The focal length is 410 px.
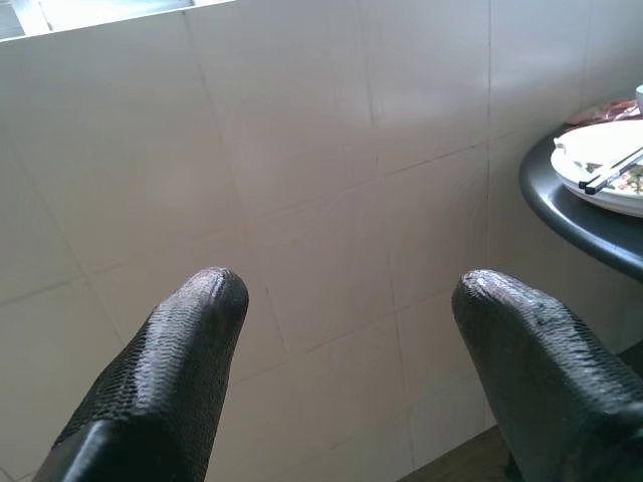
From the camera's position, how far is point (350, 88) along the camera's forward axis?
46.2cm

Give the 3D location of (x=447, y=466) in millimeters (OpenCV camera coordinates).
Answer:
(255, 471, 842)

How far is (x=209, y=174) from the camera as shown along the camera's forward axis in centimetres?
43.3

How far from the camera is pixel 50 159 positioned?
0.372m

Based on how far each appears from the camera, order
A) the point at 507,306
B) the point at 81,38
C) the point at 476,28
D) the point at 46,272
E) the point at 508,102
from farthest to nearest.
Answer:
the point at 508,102 > the point at 476,28 > the point at 46,272 > the point at 81,38 > the point at 507,306

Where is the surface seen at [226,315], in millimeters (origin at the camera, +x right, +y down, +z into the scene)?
(-21, 16, 87)

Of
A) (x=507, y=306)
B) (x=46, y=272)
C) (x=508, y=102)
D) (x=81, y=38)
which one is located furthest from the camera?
(x=508, y=102)

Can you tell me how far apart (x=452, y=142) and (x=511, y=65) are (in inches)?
5.04

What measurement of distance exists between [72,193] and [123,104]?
98mm

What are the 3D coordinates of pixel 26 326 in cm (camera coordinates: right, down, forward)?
(-30.7, 9.0, 41.8)

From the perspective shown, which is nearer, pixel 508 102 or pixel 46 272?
pixel 46 272

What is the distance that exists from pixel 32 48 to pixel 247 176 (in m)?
0.213

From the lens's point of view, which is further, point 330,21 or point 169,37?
point 330,21

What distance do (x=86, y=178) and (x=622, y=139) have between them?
52.8cm

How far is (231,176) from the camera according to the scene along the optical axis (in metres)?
0.443

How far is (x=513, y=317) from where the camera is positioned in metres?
0.078

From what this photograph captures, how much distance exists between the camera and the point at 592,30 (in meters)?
0.580

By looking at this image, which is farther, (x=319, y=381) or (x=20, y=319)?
(x=319, y=381)

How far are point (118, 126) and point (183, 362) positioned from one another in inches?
15.10

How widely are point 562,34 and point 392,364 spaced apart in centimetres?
54.8

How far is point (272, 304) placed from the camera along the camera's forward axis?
0.529m

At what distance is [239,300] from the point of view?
9.5 cm

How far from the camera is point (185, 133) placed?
0.409 metres
